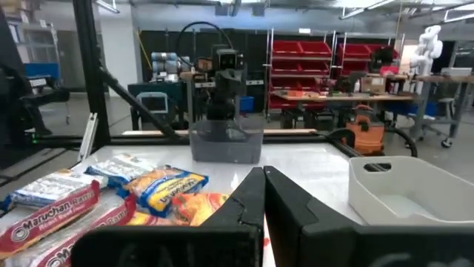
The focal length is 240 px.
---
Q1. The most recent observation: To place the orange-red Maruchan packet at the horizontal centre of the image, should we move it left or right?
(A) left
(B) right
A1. B

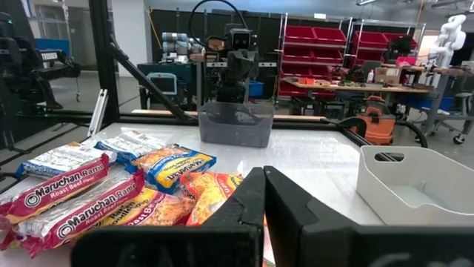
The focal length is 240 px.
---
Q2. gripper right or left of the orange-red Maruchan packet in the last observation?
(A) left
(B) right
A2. B

